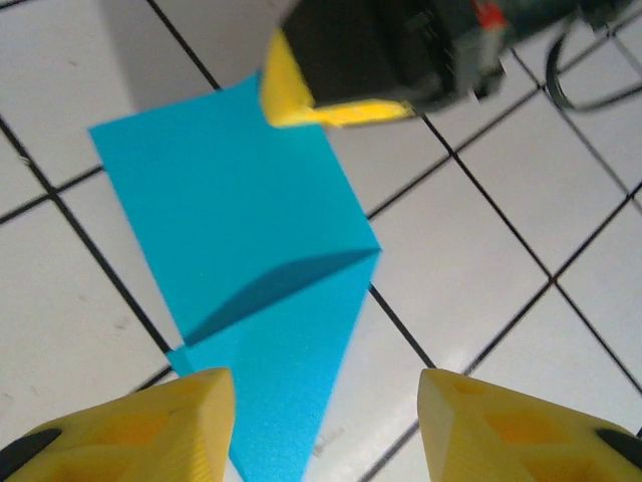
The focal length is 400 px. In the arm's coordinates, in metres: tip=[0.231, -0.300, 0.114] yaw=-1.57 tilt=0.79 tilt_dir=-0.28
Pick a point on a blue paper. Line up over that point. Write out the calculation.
Blue paper: pixel (255, 235)
Where the gripper would land: (266, 374)
Offset right in the picture ≈ -0.010 m
Offset up in the picture ≈ 0.063 m
Picture right, in the arm's axes = (cos(yaw), sin(yaw)) = (cos(-1.57), sin(-1.57)) = (0.001, -1.000)
Picture up, in the arm's axes = (-sin(yaw), cos(yaw)) = (1.000, 0.001)
Move = offset right × picture right + offset up × picture up = -0.010 × (0.001, -1.000) + 0.063 × (1.000, 0.001) = (0.063, 0.010) m
Target = tip + move = (0.231, -0.300) + (0.063, 0.010) = (0.294, -0.290) m
Distance to move = √(0.063² + 0.010²) = 0.064 m
Already lined up (within 0.02 m)? 0.064 ≥ 0.02, so no
